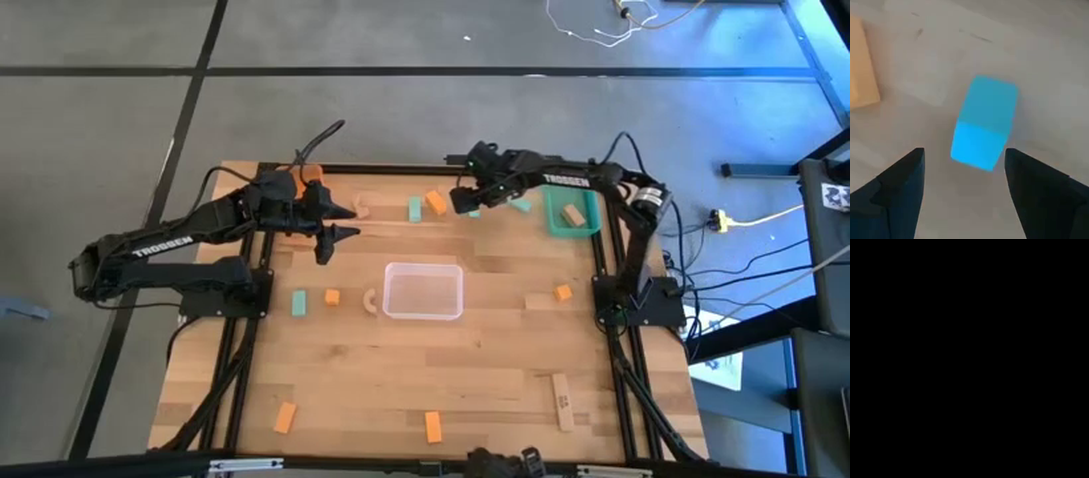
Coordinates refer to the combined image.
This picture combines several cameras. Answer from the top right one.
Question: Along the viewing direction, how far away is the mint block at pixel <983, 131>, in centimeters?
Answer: Approximately 12.1 cm.

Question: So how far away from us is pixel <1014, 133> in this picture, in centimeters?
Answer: It's 15.2 cm away.

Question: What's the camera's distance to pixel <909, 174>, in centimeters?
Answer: 7.2 cm from the camera.

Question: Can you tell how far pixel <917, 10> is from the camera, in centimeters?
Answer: I'd say 15.4 cm.

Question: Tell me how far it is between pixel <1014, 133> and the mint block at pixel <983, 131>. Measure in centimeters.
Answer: Roughly 3.9 cm.

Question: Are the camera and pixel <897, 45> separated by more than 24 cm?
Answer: no

